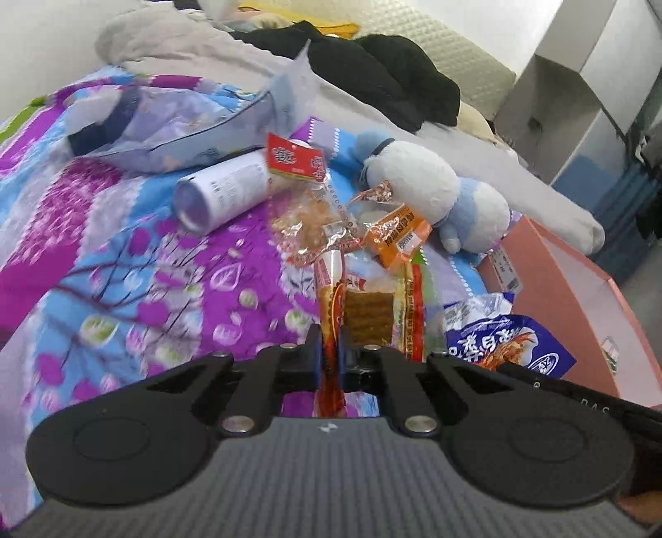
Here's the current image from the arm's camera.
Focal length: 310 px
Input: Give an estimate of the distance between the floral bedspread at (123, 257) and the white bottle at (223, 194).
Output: around 0.105 metres
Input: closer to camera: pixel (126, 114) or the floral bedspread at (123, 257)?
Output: the floral bedspread at (123, 257)
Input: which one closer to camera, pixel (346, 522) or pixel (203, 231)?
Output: pixel (346, 522)
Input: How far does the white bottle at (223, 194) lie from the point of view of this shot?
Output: around 0.262 metres
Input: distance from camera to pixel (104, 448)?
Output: around 0.041 metres
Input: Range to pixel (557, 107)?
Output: around 1.579 metres
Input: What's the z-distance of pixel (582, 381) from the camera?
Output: around 0.210 metres
